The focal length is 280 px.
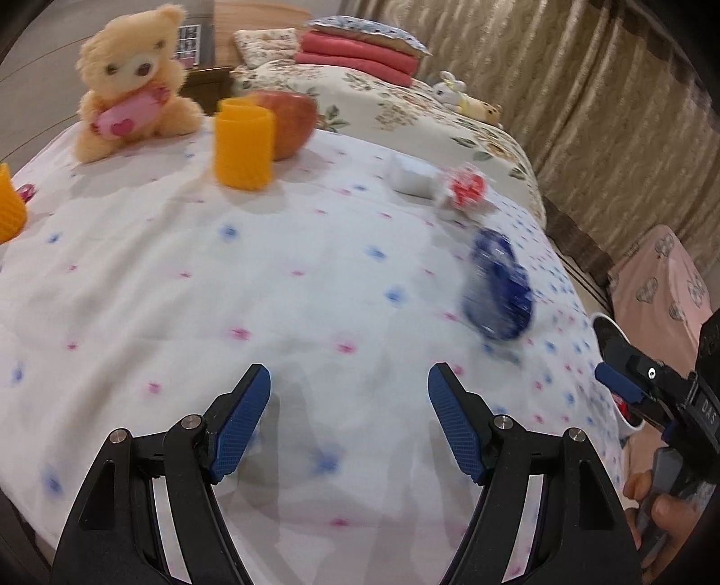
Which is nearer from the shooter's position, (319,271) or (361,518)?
(361,518)

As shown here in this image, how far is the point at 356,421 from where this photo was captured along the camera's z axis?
12.5 centimetres

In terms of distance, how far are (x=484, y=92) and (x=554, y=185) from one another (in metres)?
0.804

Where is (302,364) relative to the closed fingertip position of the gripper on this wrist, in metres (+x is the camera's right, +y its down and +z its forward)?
(-0.022, 0.000, 0.007)

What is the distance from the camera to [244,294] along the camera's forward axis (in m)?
0.155

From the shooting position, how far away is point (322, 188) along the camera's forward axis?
25.1cm

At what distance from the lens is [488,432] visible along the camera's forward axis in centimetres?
6.9

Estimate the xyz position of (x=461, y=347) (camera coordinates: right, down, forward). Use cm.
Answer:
(7.5, 3.4, 17.0)

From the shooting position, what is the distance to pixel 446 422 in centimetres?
9.3

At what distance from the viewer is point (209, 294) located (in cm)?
14.9

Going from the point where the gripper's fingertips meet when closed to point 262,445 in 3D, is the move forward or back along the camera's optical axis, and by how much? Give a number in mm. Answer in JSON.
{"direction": "back", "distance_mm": 24}

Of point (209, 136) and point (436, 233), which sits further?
point (209, 136)

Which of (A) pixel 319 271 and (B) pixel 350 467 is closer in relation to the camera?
(B) pixel 350 467

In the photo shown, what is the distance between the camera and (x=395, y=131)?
0.809 m

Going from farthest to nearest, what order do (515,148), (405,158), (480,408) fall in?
(515,148)
(405,158)
(480,408)

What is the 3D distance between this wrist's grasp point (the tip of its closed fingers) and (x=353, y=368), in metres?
0.014

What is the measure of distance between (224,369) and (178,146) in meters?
0.294

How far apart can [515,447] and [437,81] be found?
2.161m

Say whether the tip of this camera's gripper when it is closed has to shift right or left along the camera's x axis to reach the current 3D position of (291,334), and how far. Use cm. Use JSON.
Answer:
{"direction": "left", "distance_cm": 3.0}

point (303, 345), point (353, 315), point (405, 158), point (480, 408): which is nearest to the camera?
point (480, 408)

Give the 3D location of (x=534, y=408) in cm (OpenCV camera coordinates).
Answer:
(13.2, 7.9, 15.0)

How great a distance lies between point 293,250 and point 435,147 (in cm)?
80.6

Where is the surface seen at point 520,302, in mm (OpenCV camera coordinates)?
(113, 4, 155)

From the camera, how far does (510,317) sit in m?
0.161

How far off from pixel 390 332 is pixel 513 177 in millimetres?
842

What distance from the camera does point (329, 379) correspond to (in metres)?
0.136

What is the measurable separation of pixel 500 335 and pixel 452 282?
58mm
